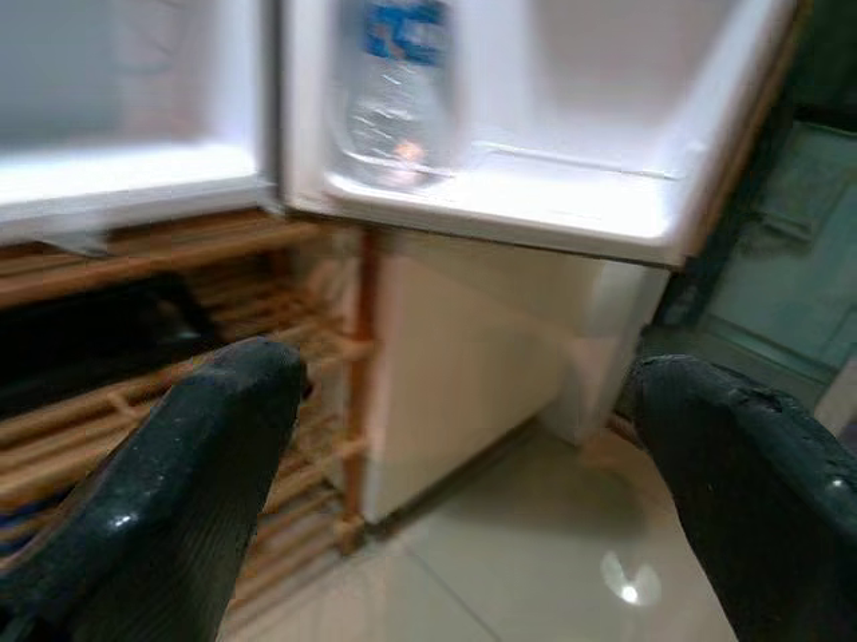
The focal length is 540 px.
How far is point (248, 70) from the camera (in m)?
0.532
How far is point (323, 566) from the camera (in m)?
0.873
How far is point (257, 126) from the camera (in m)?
0.547
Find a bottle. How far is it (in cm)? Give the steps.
Location: (397, 114)
Edges: (352, 94), (438, 94)
Span in the image = 438 − 352 = 86 px
Real span ≈ 6.9 cm
Distance from the camera = focal length × real span ÷ span in the image = 540 × 6.9 ÷ 86 = 43.3 cm
